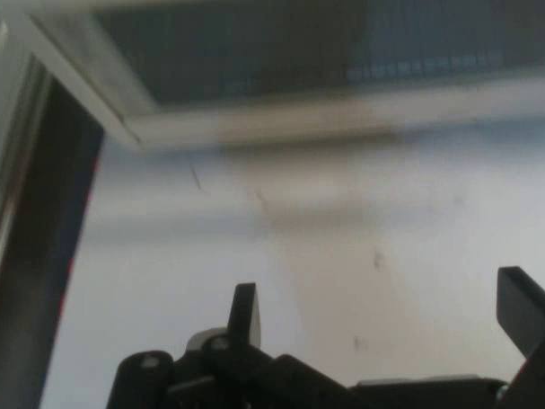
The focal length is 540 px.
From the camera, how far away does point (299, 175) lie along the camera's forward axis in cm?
51.3

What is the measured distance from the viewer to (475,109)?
1.586 feet

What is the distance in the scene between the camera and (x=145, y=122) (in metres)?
0.498

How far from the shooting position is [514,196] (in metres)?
0.480

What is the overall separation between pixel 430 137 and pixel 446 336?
18.1 centimetres

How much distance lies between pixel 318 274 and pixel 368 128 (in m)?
0.144

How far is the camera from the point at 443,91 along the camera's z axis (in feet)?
1.535

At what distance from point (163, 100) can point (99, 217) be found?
0.449ft

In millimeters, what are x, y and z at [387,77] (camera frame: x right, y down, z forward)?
(99, -109, 467)

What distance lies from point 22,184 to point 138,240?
0.695 ft

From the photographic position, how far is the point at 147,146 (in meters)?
0.521

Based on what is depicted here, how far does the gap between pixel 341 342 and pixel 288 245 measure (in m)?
0.097

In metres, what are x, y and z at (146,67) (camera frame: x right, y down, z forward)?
(-0.101, -0.110, 0.440)

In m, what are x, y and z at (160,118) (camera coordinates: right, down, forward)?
(-0.102, -0.079, 0.495)

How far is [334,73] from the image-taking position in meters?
0.460

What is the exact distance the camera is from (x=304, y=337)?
464 mm

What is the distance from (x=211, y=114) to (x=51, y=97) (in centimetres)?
28.0

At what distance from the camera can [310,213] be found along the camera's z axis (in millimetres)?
501
